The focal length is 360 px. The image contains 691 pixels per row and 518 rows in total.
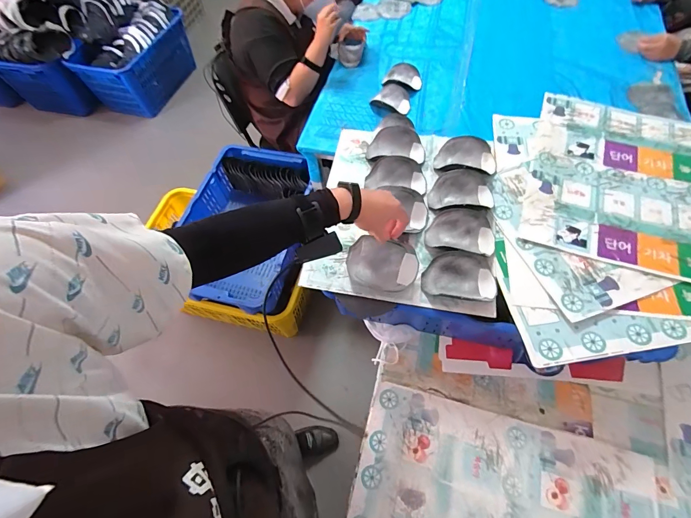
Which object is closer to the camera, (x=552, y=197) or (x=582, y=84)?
(x=552, y=197)

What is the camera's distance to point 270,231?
0.53 meters

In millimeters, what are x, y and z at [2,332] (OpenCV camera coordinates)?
(-216, 46, 225)

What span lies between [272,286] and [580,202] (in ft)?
3.05

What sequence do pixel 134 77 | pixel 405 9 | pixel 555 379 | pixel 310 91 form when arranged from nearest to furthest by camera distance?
pixel 555 379, pixel 310 91, pixel 405 9, pixel 134 77

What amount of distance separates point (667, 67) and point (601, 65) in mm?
221

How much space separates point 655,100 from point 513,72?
0.47 metres

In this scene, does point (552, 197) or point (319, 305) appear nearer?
point (552, 197)

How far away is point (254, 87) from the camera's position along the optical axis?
4.756 ft

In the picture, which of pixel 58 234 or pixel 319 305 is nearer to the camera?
pixel 58 234

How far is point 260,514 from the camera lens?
0.45m

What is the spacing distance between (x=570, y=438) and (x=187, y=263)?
78.7cm

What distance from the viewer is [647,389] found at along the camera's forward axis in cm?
75.9

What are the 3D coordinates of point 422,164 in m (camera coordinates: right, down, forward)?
(0.192, -0.234, 0.886)

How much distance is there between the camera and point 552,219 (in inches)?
30.52

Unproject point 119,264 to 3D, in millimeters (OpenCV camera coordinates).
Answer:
(-207, 5, 328)

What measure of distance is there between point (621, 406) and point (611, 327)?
8.65 inches

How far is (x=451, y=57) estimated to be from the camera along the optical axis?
1388 mm

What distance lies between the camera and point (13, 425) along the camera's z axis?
0.745 ft

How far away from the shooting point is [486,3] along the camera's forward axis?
1613 millimetres

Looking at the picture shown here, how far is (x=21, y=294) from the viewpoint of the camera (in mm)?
238

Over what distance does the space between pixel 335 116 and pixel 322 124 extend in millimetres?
61

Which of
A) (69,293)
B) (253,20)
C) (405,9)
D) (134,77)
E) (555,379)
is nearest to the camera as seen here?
(69,293)
